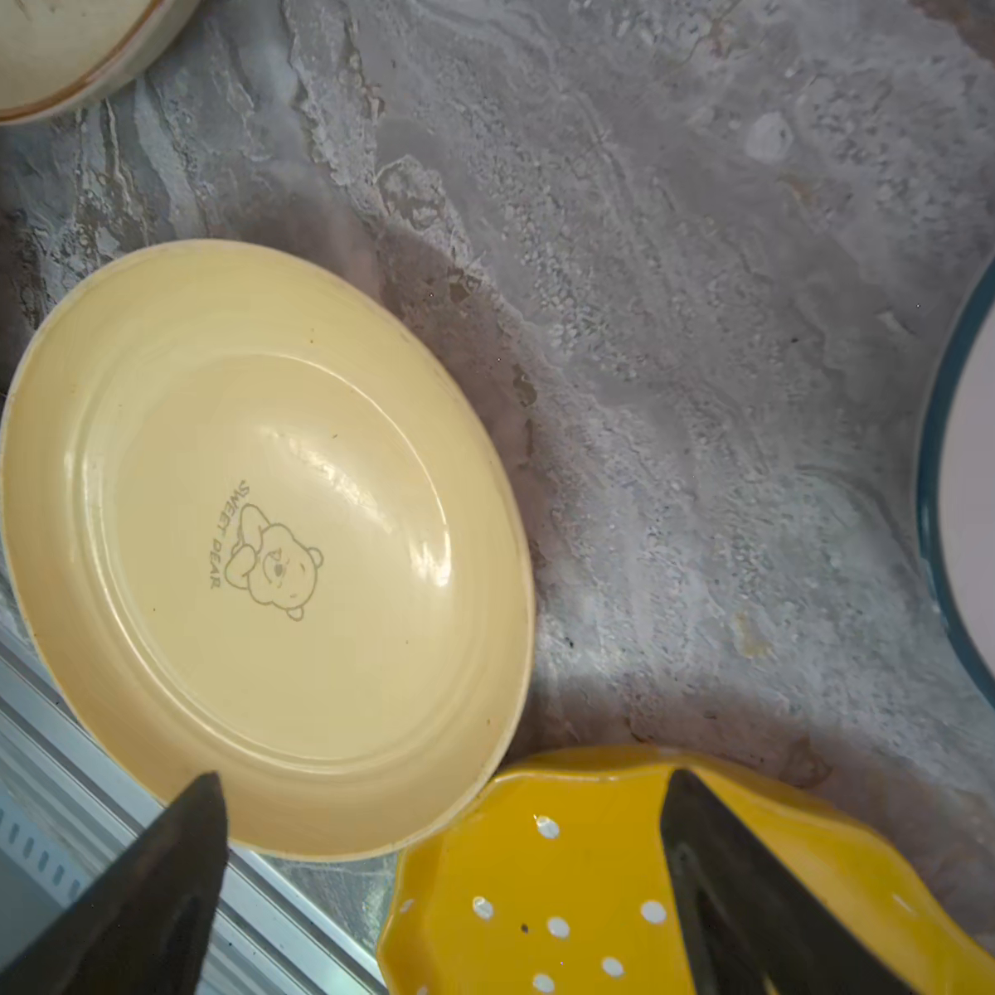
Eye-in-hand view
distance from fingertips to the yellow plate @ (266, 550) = 0.133 meters
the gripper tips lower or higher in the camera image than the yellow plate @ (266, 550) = lower
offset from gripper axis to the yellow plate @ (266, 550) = left by 0.062 meters; down by 0.026 meters
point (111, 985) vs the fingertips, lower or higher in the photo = lower
